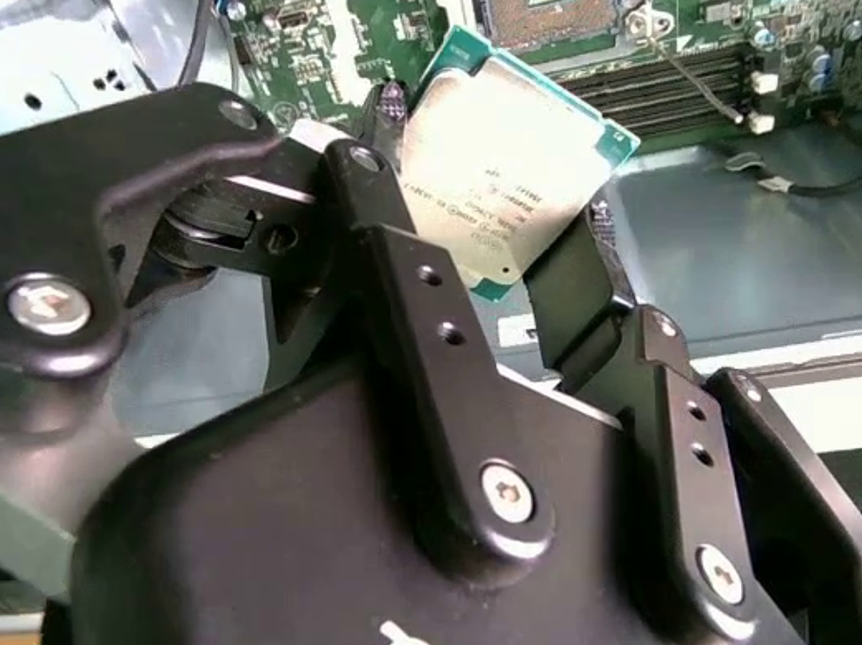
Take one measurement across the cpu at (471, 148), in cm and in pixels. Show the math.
Physical size: about 4.5 cm
Opposite edges: (414, 105), (569, 224)
Apparent size = sqrt((569 - 414)^2 + (224 - 105)^2) = 195 px
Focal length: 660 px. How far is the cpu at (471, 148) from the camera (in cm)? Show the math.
Distance = focal length * physical size / apparent size = 660 * 4.5 / 195 = 15.2 cm
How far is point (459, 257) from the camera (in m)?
0.16
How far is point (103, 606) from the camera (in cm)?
5.3
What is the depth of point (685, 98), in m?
0.31
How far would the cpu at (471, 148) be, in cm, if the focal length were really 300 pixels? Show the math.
Distance = focal length * physical size / apparent size = 300 * 4.5 / 195 = 6.9 cm
